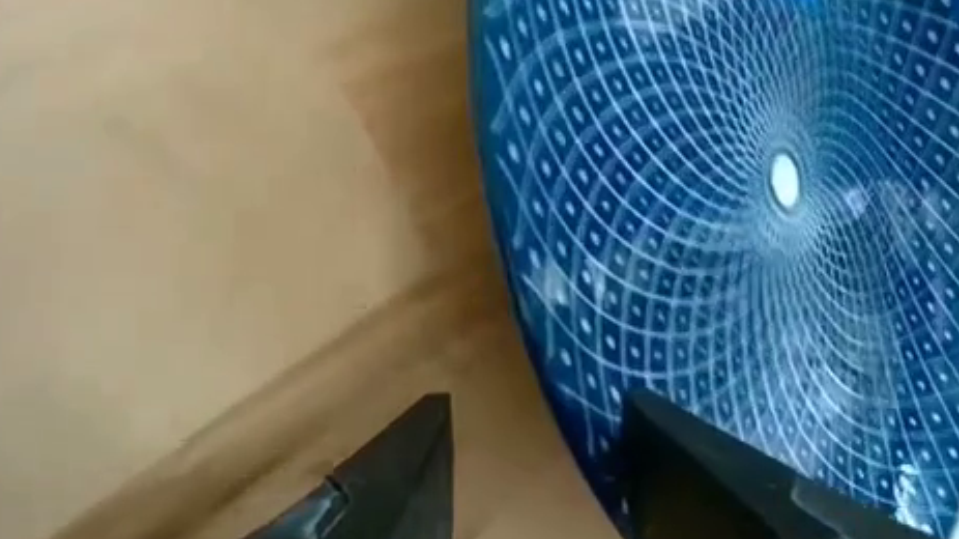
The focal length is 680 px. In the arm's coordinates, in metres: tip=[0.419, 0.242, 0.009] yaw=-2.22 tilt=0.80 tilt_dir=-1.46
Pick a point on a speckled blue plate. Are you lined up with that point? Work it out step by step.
Speckled blue plate: pixel (730, 139)
Going straight down, the gripper lands at: (525, 427)
Offset right in the image ≈ 0.055 m
Offset up in the image ≈ 0.062 m
Image right, in the arm's axes = (cos(yaw), sin(yaw)) = (cos(-2.22), sin(-2.22)) = (-0.605, -0.797)
Image up, in the arm's axes = (-sin(yaw), cos(yaw)) = (0.797, -0.605)
Move = offset right × image right + offset up × image up = 0.055 × (-0.605, -0.797) + 0.062 × (0.797, -0.605) = (0.016, -0.081) m
Target = tip + move = (0.419, 0.242) + (0.016, -0.081) = (0.435, 0.161) m
Length of the move = √(0.016² + (-0.081)²) = 0.083 m
Lined up (within 0.02 m)? 0.083 ≥ 0.02, so no
